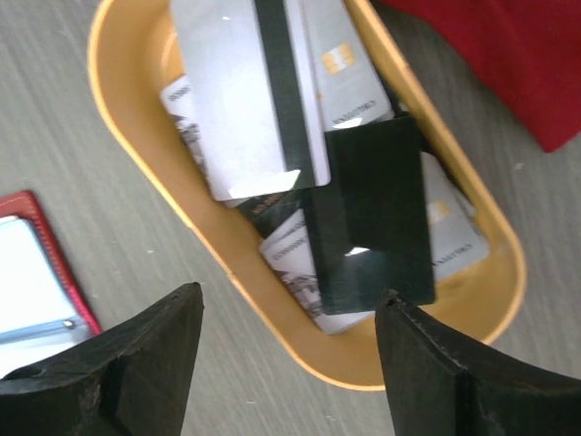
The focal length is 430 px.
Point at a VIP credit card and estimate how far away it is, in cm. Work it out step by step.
Pixel: (243, 37)
Edges: (193, 102), (314, 80)
Size in pixels = √((314 − 193)² + (102 − 80)²) = 123 px
Actual size ≈ 5.3 cm
Depth = focal length × actual size / size in pixels = 430 × 5.3 / 123 = 18.5 cm
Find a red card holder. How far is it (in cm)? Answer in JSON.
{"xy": [18, 204], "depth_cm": 23.2}
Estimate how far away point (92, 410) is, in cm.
7.0
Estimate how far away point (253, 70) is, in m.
0.175
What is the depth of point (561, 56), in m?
0.163
